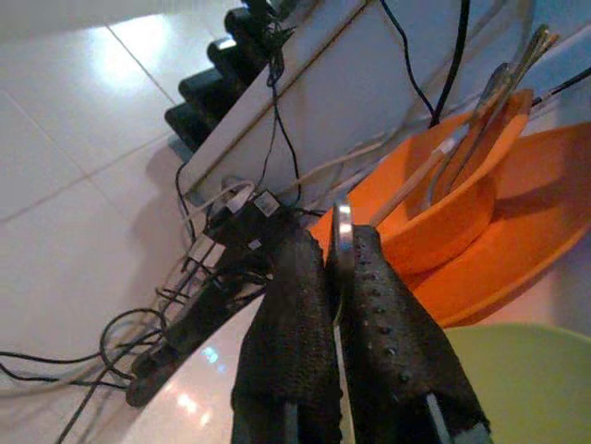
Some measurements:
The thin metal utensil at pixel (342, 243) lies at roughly eight centimetres from the camera.
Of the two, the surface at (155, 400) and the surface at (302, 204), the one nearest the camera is the surface at (155, 400).
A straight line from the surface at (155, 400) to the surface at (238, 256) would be thirty-six centimetres long.
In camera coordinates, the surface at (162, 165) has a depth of seventy-eight centimetres.
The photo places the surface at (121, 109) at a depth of seventy-seven centimetres.
